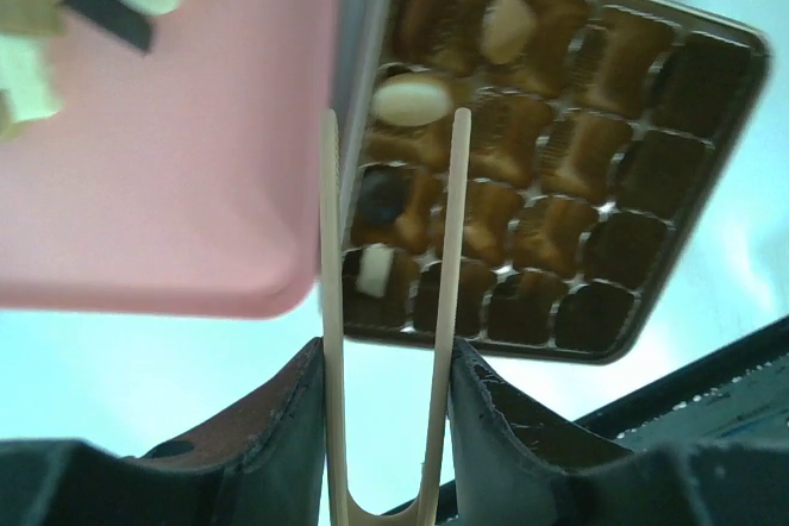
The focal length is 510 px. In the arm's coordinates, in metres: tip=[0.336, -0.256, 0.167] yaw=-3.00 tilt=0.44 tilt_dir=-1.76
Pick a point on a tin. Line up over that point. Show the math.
Tin: pixel (709, 94)
Going straight down, the gripper lands at: (353, 209)
Offset right in the picture ≈ 0.166 m
Offset up in the picture ≈ 0.055 m
Picture right, in the arm's axes = (cos(yaw), sin(yaw)) = (cos(-3.00), sin(-3.00)) = (-0.990, -0.141)
Picture up, in the arm's axes = (-sin(yaw), cos(yaw)) = (0.141, -0.990)
Move = offset right × picture right + offset up × picture up = 0.166 × (-0.990, -0.141) + 0.055 × (0.141, -0.990) = (-0.157, -0.078) m
New position = tip + move = (0.336, -0.256) + (-0.157, -0.078) = (0.179, -0.334) m
Distance to move = √((-0.157)² + (-0.078)²) = 0.175 m
Lined up already (within 0.02 m)? 0.175 ≥ 0.02, so no
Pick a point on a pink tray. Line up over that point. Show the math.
Pink tray: pixel (125, 189)
Going straight down, the gripper lands at: (353, 209)
Offset right in the picture ≈ -0.116 m
Offset up in the picture ≈ 0.009 m
Picture right, in the arm's axes = (cos(yaw), sin(yaw)) = (cos(-3.00), sin(-3.00)) = (-0.990, -0.141)
Picture up, in the arm's axes = (-sin(yaw), cos(yaw)) = (0.141, -0.990)
Move = offset right × picture right + offset up × picture up = -0.116 × (-0.990, -0.141) + 0.009 × (0.141, -0.990) = (0.116, 0.007) m
New position = tip + move = (0.336, -0.256) + (0.116, 0.007) = (0.452, -0.249) m
Distance to move = √(0.116² + 0.007²) = 0.116 m
Lined up already (within 0.02 m)? 0.116 ≥ 0.02, so no
